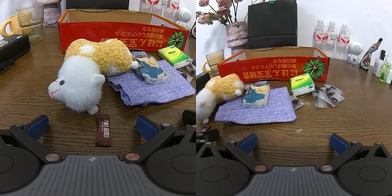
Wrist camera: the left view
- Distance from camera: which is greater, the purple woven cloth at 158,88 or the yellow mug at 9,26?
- The yellow mug
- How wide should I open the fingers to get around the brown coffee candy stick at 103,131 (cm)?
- 1.4 centimeters
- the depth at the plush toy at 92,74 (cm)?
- 15.2 centimeters
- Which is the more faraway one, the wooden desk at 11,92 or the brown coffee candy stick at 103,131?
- The wooden desk
